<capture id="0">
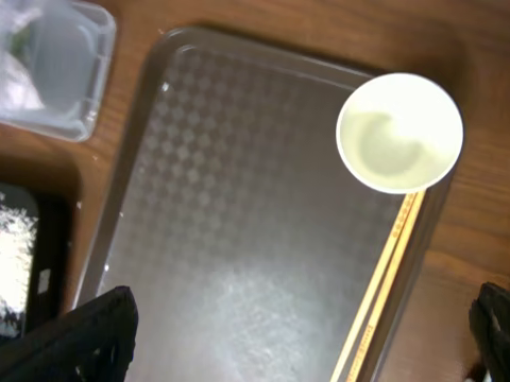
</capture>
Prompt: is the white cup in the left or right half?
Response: right

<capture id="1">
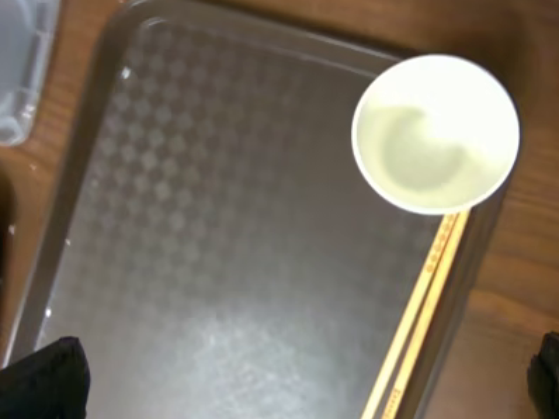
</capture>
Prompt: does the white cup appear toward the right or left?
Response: right

